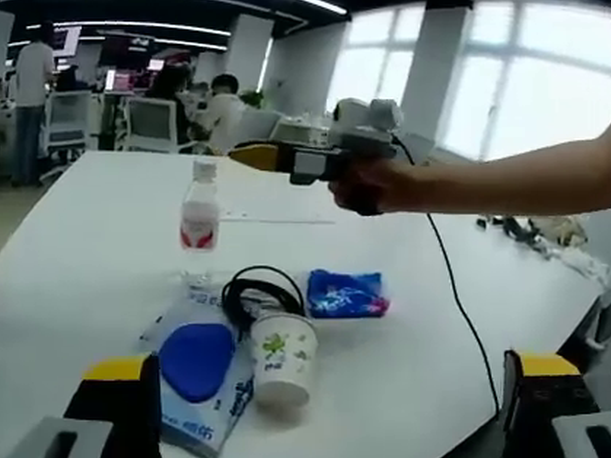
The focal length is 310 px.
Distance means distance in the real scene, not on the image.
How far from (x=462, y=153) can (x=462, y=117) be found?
0.370 meters

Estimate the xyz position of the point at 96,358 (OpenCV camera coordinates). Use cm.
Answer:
(-22.8, 13.9, 25.7)

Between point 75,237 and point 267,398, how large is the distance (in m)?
0.446

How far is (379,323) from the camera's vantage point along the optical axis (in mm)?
437

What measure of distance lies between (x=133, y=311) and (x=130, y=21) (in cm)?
644.3

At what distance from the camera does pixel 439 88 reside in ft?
9.016

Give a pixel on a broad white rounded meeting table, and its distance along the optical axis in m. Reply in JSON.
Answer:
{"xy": [88, 244], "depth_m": 0.436}

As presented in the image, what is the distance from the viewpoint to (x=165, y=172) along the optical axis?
863 millimetres

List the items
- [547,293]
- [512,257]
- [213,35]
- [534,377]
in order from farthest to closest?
[213,35] > [512,257] > [547,293] > [534,377]

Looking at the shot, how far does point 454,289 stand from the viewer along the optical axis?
0.577 meters

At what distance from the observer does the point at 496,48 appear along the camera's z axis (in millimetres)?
2142

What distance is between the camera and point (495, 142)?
2313mm

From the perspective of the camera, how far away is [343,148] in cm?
33.8

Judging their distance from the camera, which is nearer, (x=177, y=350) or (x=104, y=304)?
(x=177, y=350)

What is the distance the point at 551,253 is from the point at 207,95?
2577 millimetres

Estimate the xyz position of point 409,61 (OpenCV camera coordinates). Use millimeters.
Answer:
(1222, -2012, 3175)

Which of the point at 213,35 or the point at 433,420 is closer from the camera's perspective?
the point at 433,420

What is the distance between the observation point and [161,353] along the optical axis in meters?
0.280
